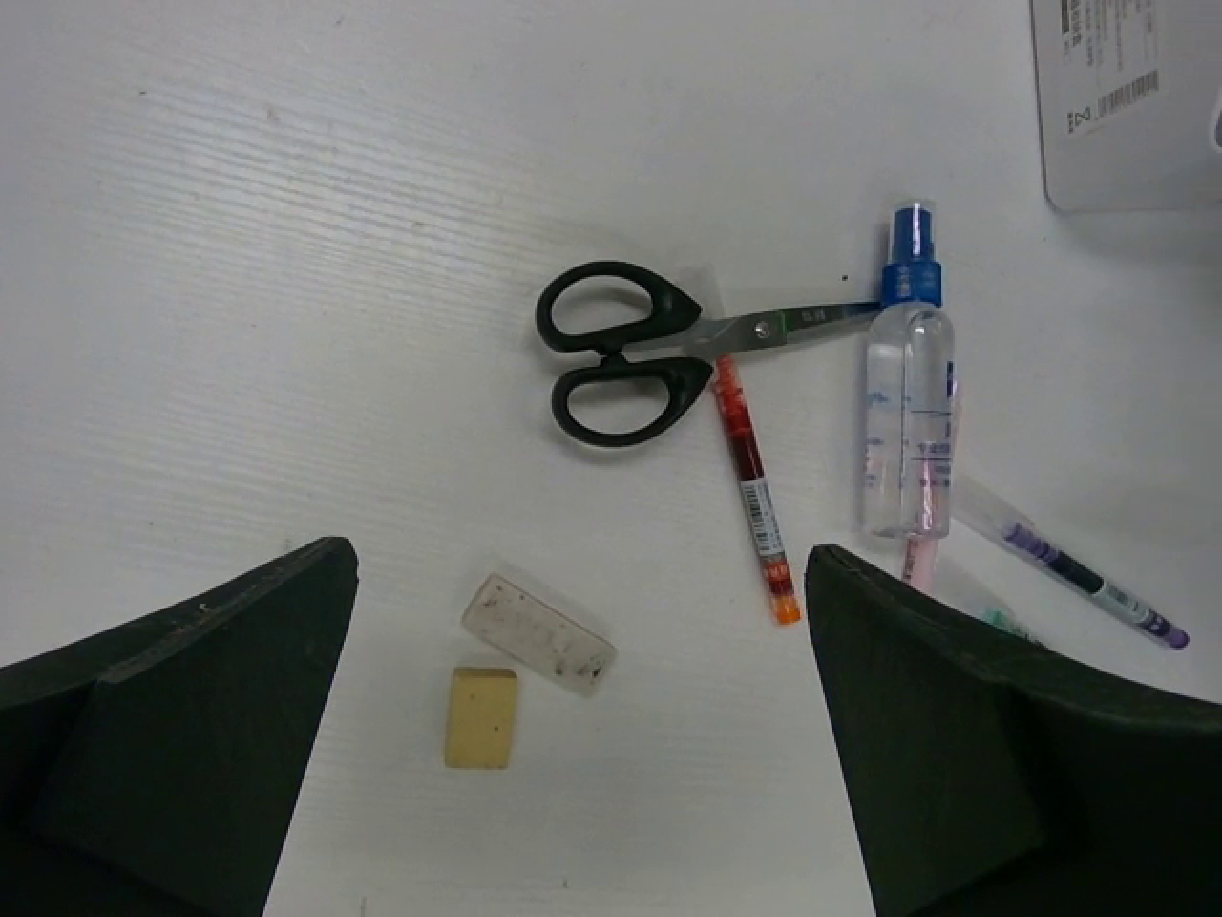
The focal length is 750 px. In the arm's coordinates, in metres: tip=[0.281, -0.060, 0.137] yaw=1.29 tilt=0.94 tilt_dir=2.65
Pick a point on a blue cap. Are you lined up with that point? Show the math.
Blue cap: pixel (913, 276)
Spot straight below the gripper: (495, 526)
Offset right in the image ≈ 0.156 m
Offset up in the image ≈ 0.096 m
Image right, in the arm's axes = (cos(yaw), sin(yaw)) = (cos(1.29), sin(1.29)) = (0.277, 0.961)
Image up, in the arm's axes = (-sin(yaw), cos(yaw)) = (-0.961, 0.277)
Move = offset right × image right + offset up × image up = 0.156 × (0.277, 0.961) + 0.096 × (-0.961, 0.277) = (-0.049, 0.177) m
Target = tip + move = (0.281, -0.060) + (-0.049, 0.177) = (0.232, 0.117) m
Length of the move = √((-0.049)² + 0.177²) = 0.184 m
Lined up (within 0.02 m)? 0.184 ≥ 0.02, so no
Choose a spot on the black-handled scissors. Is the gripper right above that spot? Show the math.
Black-handled scissors: pixel (673, 323)
Spot straight below the gripper: (495, 526)
Offset right in the image ≈ 0.059 m
Offset up in the image ≈ 0.072 m
Image right, in the arm's axes = (cos(yaw), sin(yaw)) = (cos(1.29), sin(1.29)) = (0.277, 0.961)
Image up, in the arm's axes = (-sin(yaw), cos(yaw)) = (-0.961, 0.277)
Move = offset right × image right + offset up × image up = 0.059 × (0.277, 0.961) + 0.072 × (-0.961, 0.277) = (-0.053, 0.077) m
Target = tip + move = (0.281, -0.060) + (-0.053, 0.077) = (0.228, 0.017) m
Length of the move = √((-0.053)² + 0.077²) = 0.093 m
Lined up (within 0.02 m)? 0.093 ≥ 0.02, so no
